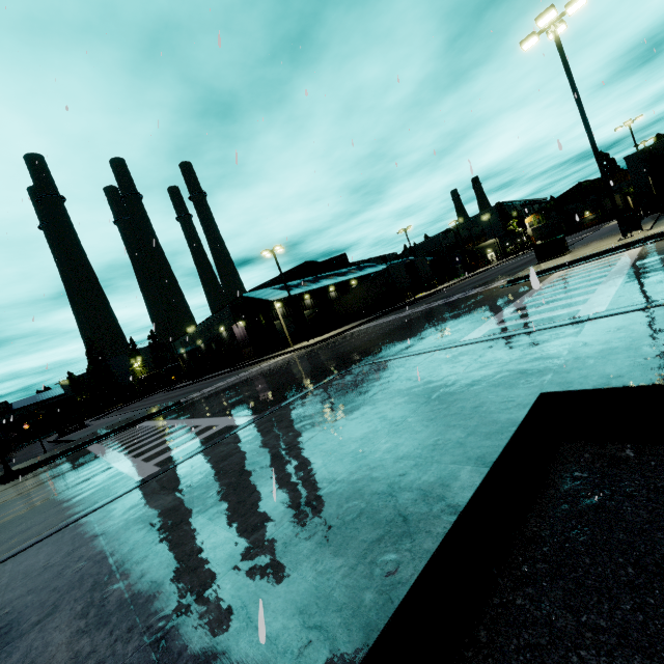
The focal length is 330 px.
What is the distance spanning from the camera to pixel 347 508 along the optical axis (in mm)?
2465

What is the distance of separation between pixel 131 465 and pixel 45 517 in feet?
6.26

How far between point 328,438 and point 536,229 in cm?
8155

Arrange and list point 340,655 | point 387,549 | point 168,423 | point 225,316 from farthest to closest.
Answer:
1. point 225,316
2. point 168,423
3. point 387,549
4. point 340,655

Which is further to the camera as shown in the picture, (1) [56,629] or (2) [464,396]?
(2) [464,396]

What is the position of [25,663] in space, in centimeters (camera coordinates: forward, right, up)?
(213, -197, -213)

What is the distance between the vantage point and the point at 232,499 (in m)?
3.38

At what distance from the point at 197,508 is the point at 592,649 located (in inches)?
130

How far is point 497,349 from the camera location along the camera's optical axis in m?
5.14

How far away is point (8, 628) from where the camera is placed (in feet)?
8.55

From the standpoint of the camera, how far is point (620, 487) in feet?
7.62

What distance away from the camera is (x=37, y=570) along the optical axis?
3.49 meters

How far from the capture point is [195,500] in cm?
373

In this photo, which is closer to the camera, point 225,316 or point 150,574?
point 150,574

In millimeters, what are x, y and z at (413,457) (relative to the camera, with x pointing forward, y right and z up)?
(2850, 699, -1073)

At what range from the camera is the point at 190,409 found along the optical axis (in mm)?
16031

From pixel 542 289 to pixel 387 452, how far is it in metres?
10.7

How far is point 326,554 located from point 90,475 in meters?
9.83

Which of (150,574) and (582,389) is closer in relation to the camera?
(150,574)

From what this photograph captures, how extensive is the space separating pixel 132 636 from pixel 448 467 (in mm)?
2292

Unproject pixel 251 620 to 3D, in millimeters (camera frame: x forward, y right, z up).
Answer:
(1780, -431, -1549)

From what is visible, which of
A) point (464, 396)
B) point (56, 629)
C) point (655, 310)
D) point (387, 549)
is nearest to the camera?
point (387, 549)

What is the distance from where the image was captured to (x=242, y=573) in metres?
2.20
